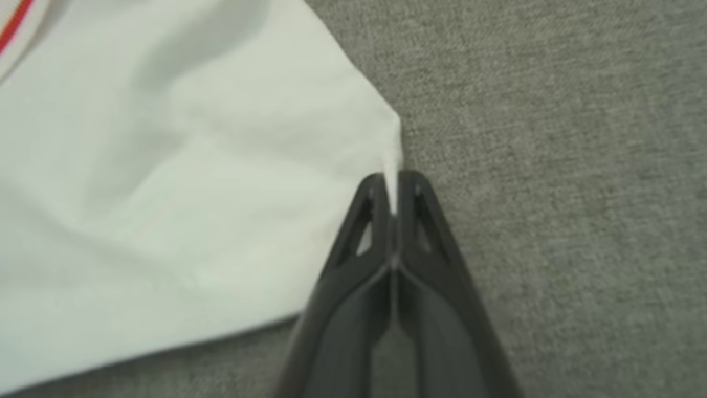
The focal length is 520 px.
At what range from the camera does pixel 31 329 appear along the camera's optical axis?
0.315ft

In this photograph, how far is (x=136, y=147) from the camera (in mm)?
105

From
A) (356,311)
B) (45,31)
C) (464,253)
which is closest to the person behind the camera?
(356,311)

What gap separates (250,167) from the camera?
10.3cm

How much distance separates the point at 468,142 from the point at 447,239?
1.02 inches

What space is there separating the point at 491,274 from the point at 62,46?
0.103 m

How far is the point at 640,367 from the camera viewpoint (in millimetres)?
83

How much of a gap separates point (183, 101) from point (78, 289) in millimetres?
41

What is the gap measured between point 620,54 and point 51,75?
120mm

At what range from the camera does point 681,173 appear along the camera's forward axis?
89 mm

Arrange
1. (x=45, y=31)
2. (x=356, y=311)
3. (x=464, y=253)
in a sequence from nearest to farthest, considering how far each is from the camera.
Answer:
(x=356, y=311) → (x=464, y=253) → (x=45, y=31)

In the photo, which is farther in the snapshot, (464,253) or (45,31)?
(45,31)

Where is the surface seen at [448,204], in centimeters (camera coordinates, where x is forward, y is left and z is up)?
(9.6, -1.8, -0.1)

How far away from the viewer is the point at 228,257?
3.85 inches

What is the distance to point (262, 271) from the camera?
96 millimetres

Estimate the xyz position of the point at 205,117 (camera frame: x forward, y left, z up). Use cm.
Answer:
(10.6, 3.0, 1.7)

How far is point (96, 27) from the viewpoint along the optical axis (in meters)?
0.111

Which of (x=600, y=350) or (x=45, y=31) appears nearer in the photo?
(x=600, y=350)

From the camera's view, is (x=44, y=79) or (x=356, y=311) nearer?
(x=356, y=311)

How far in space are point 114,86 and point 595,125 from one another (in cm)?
9.6

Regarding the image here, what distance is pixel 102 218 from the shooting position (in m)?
0.103

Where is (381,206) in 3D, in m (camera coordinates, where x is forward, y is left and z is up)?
(0.088, -0.005, -0.001)

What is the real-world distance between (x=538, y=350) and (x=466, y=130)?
0.136ft
